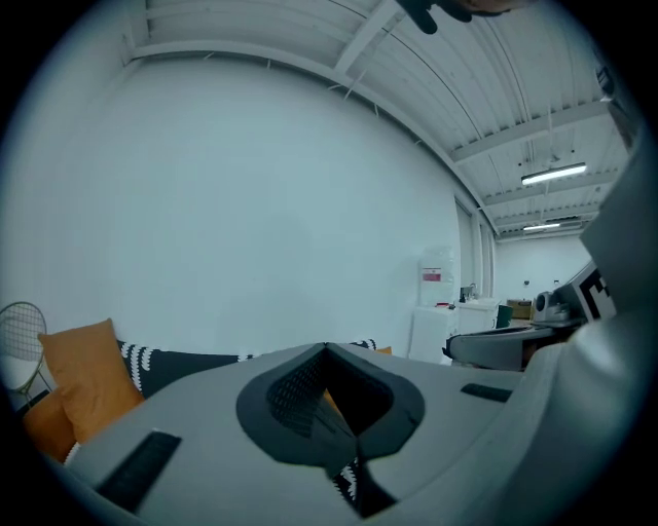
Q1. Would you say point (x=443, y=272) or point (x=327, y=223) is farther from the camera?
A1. Point (x=443, y=272).

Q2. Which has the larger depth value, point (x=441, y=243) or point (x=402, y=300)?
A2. Point (x=441, y=243).

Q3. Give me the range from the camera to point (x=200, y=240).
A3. Approx. 22.8 in.

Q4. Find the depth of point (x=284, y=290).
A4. Approx. 29.3 in.

